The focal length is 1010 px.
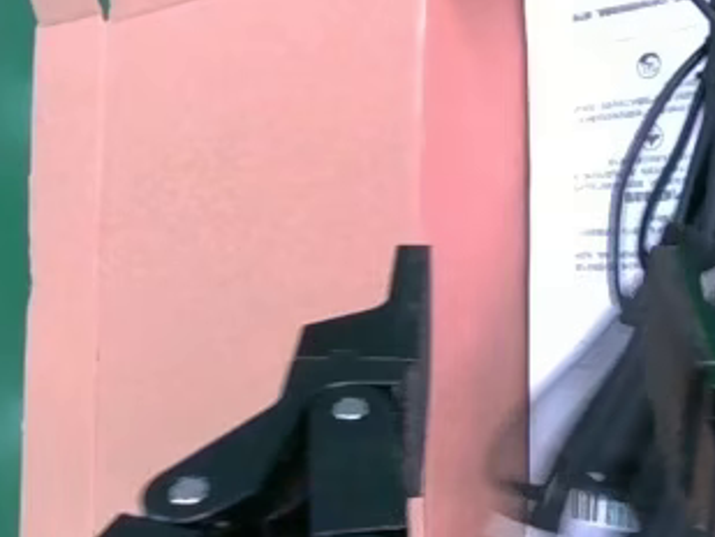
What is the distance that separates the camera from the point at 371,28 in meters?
0.32

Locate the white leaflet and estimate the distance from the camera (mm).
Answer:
(588, 89), 307 mm

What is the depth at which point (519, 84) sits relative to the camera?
1.051ft

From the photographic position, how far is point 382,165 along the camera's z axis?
314 mm

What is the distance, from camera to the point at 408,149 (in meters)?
0.31

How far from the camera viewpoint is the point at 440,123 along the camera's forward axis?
0.993ft

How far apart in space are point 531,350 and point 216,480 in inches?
8.79

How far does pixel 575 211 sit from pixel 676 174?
3.8cm

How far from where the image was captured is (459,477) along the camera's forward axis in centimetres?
31.0

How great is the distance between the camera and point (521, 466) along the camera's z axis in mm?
326

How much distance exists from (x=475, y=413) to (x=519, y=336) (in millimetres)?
30

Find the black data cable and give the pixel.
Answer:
[609,468]

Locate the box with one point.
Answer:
(239, 158)

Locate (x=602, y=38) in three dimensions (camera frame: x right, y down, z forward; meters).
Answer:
(0.076, -0.071, 0.302)

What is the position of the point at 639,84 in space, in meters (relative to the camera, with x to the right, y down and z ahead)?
(0.085, -0.055, 0.293)

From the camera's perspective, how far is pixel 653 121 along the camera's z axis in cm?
28.9
